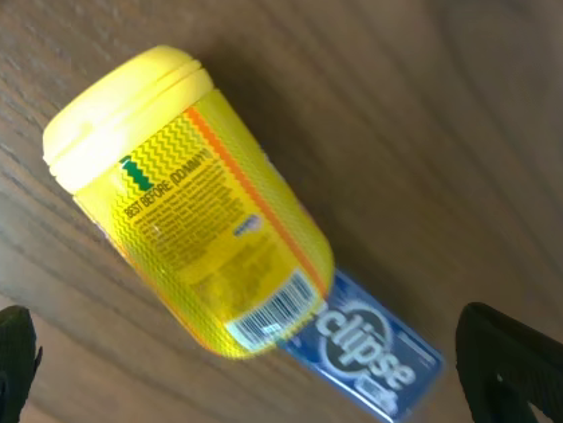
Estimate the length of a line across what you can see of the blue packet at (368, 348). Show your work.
Actual size ≈ 3.6 cm
Opposite edges: (338, 387), (394, 316)
Size in pixels = sqrt((394 - 338)^2 + (387 - 316)^2) = 90 px
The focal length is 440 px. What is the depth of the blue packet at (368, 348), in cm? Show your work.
Depth = focal length * actual size / size in pixels = 440 * 3.6 / 90 = 17.6 cm
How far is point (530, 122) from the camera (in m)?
0.207
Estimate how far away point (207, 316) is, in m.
0.125
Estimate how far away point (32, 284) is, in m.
0.166
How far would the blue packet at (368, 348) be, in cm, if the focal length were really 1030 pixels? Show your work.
Depth = focal length * actual size / size in pixels = 1030 * 3.6 / 90 = 41.2 cm
